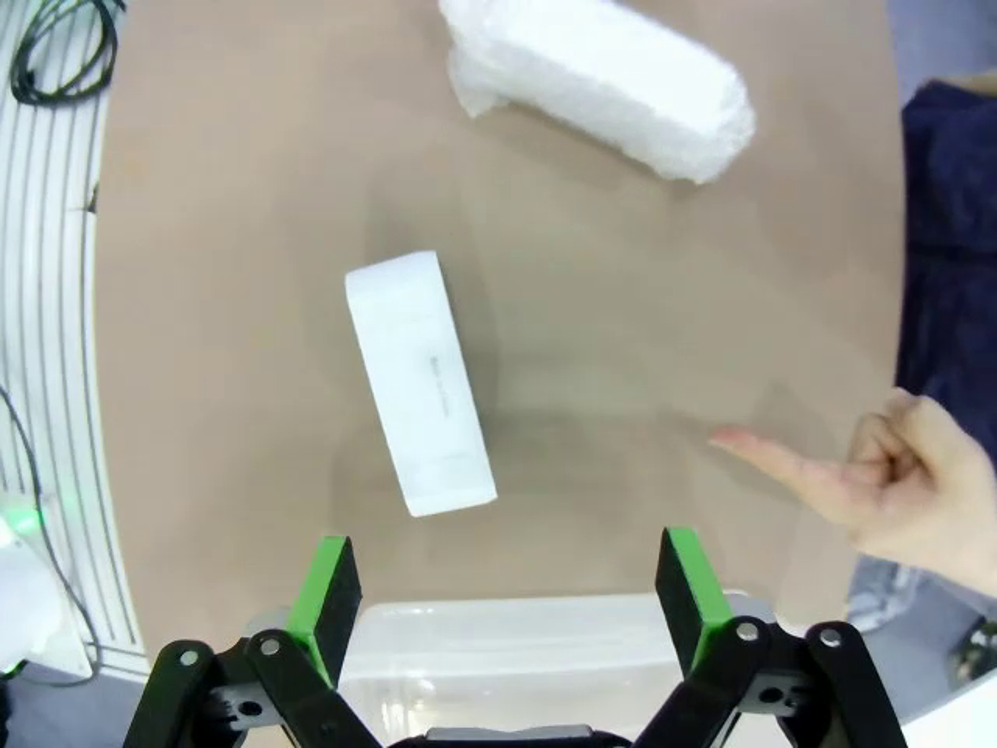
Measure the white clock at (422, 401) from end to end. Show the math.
Real size ≈ 13.1 cm
Edge pixels: (387, 260), (450, 510)
Size in pixels = √((450 − 387)² + (510 − 260)²) = 258 px
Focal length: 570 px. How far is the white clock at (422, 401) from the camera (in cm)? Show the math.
Distance = focal length × real size / size in pixels = 570 × 13.1 / 258 = 28.9 cm
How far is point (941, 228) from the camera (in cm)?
39.9
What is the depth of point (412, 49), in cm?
30.9
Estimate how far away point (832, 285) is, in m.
0.360
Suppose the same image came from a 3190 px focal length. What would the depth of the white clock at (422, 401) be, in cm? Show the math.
Distance = focal length × real size / size in pixels = 3190 × 13.1 / 258 = 162.0 cm
